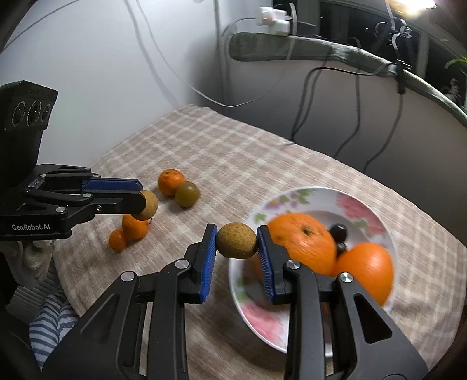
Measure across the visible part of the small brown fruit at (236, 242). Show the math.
Physical span ~ 2.3 cm
Opposite edges: (236, 222), (236, 258)
Span in pixels = 258 - 222 = 36 px
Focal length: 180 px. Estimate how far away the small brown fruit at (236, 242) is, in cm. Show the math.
Depth = focal length * physical span / span in pixels = 180 * 2.3 / 36 = 11.5 cm
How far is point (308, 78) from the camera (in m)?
0.334
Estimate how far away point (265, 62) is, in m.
0.379
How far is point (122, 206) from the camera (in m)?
0.115
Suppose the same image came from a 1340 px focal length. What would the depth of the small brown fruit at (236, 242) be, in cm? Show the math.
Depth = focal length * physical span / span in pixels = 1340 * 2.3 / 36 = 85.6 cm
